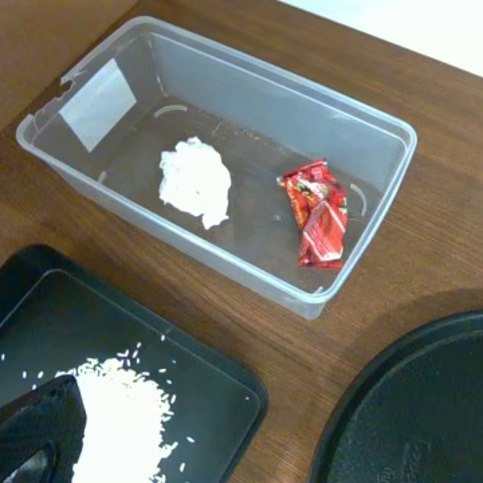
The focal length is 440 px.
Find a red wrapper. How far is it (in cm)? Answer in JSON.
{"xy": [317, 193], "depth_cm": 42.6}
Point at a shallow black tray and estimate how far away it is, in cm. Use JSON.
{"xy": [46, 319], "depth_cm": 40.0}
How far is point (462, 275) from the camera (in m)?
0.427
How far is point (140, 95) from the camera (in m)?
0.485
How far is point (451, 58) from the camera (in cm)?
54.5
